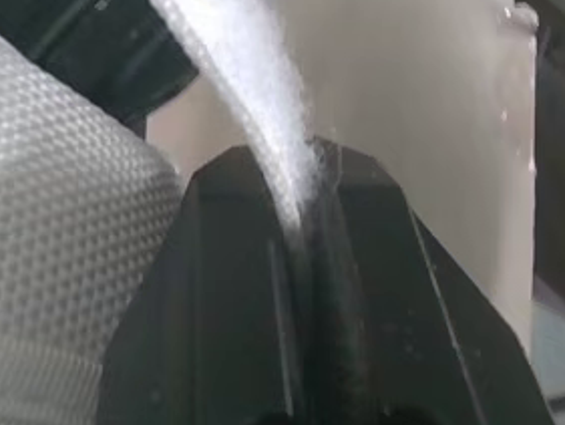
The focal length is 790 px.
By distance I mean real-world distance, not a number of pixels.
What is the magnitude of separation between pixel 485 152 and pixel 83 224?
0.635 feet

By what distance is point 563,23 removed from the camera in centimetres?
10.9

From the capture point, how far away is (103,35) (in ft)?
0.284

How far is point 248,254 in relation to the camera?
7.0cm

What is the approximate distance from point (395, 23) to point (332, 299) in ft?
0.620

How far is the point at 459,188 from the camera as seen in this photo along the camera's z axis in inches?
9.41

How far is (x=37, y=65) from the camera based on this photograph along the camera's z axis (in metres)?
0.084

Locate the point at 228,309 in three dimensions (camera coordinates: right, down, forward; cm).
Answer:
(-0.4, 0.7, 6.4)

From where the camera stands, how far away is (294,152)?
0.086 m

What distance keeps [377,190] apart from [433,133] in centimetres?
16.1

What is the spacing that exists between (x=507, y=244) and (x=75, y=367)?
0.631ft

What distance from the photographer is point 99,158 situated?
0.085m

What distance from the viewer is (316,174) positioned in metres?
0.087

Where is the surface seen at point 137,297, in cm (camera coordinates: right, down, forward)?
(-1.3, 0.7, 6.9)

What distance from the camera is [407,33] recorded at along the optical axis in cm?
24.5

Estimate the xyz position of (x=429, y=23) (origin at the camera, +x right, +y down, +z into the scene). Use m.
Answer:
(0.047, -0.062, 0.257)
